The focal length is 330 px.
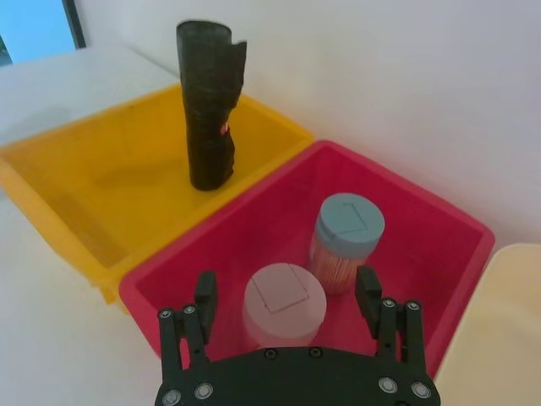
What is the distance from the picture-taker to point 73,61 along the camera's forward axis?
0.577 metres

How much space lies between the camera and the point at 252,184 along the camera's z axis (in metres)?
0.294

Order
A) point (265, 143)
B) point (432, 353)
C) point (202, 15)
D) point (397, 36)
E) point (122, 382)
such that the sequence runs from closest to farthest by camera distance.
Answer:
point (432, 353), point (122, 382), point (397, 36), point (265, 143), point (202, 15)

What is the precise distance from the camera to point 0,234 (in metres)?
0.325

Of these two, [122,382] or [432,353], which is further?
[122,382]

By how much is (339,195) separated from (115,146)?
252mm

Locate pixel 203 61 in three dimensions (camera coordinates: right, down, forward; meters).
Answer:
(-0.055, -0.113, 0.263)

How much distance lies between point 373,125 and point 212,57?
20.0 cm

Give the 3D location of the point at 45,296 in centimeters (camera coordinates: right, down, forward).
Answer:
(-19.8, 8.1, 28.6)

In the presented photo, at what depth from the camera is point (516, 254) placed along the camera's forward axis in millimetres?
270

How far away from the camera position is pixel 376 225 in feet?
0.829

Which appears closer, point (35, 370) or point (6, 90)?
point (35, 370)

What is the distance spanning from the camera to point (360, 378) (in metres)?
0.101

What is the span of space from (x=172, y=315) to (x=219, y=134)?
21.8 cm

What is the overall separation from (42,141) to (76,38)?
563mm

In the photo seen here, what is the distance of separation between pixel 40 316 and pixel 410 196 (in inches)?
13.27

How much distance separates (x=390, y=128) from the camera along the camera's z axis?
36.7 cm

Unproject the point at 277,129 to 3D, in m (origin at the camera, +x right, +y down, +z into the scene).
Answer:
(0.006, -0.081, 0.368)

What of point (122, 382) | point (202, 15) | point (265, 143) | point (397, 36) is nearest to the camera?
point (122, 382)

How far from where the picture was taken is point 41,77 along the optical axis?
0.540 metres

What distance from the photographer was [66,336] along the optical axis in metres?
0.265

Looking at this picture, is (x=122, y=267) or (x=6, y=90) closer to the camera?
(x=122, y=267)

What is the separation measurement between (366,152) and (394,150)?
33 millimetres
